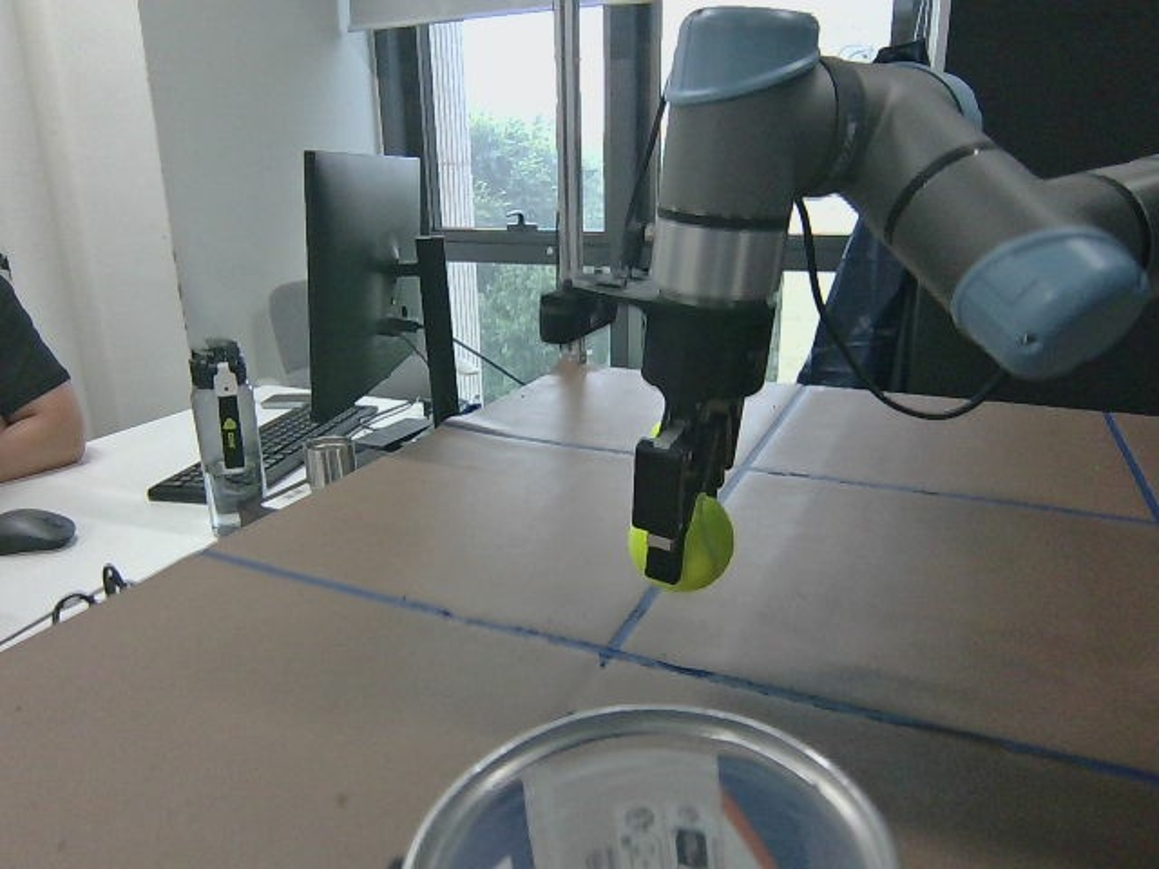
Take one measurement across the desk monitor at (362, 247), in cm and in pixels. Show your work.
Real span ≈ 31.3 cm
Edge pixels: (361, 154), (365, 394)
Span in the image = √((365 − 361)² + (394 − 154)²) = 240 px
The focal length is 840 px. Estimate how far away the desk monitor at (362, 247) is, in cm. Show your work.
Distance = focal length × real span ÷ span in the image = 840 × 31.3 ÷ 240 = 109.5 cm
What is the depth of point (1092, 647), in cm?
59.7
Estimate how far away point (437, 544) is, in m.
0.772
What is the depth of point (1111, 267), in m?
0.358
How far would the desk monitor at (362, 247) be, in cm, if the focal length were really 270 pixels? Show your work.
Distance = focal length × real span ÷ span in the image = 270 × 31.3 ÷ 240 = 35.2 cm
